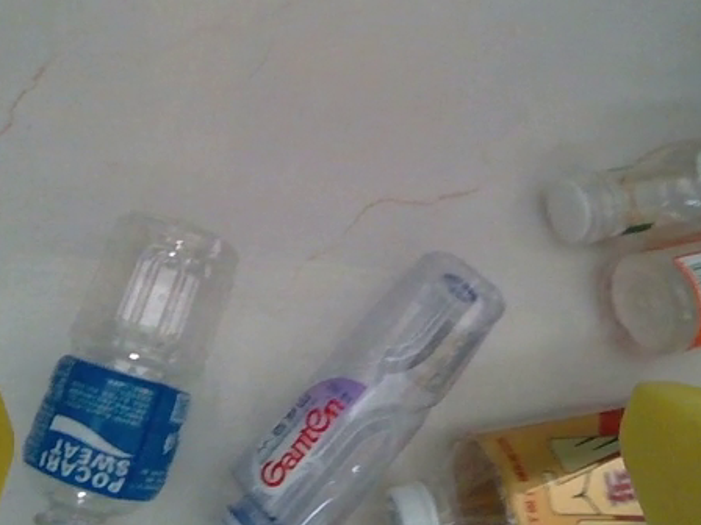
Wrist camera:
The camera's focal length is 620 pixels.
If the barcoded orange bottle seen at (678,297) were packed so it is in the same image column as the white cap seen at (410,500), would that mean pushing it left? yes
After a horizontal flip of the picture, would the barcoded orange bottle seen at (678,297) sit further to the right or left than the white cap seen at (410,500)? left
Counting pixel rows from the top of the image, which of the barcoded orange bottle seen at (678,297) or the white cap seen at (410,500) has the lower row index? the barcoded orange bottle
